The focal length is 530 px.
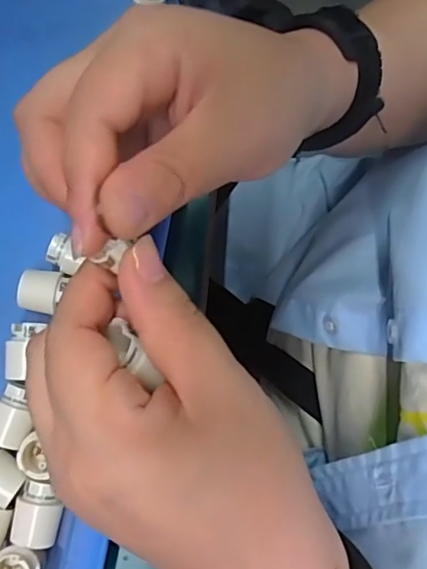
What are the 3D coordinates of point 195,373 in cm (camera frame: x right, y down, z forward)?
(-0.5, 2.6, 16.0)

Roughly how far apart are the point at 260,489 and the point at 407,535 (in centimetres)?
9.6

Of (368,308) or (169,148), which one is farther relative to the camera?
(368,308)

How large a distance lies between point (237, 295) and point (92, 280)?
30.3 centimetres

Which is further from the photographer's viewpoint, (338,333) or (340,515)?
(338,333)

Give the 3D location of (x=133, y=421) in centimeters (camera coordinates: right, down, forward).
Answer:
(-2.2, 3.7, 14.5)

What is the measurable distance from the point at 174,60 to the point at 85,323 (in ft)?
0.282

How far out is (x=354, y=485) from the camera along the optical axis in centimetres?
25.4

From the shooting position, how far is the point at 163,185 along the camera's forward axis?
0.162 m

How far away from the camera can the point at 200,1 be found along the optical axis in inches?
9.00

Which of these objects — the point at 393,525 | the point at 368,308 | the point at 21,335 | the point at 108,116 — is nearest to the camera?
the point at 108,116

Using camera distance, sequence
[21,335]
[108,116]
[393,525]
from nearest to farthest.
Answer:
1. [108,116]
2. [393,525]
3. [21,335]

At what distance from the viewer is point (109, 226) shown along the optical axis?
0.156 m

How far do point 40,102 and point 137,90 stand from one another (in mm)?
35

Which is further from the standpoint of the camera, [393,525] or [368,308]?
[368,308]

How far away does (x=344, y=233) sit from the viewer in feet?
1.117

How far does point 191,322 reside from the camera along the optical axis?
166mm

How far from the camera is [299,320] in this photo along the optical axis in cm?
32.1

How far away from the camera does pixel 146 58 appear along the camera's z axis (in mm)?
157

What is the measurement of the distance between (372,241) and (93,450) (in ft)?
0.716

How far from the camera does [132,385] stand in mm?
155

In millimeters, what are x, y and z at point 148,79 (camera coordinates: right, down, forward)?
(-20, -63, 159)

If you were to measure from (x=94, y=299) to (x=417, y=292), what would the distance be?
5.52 inches
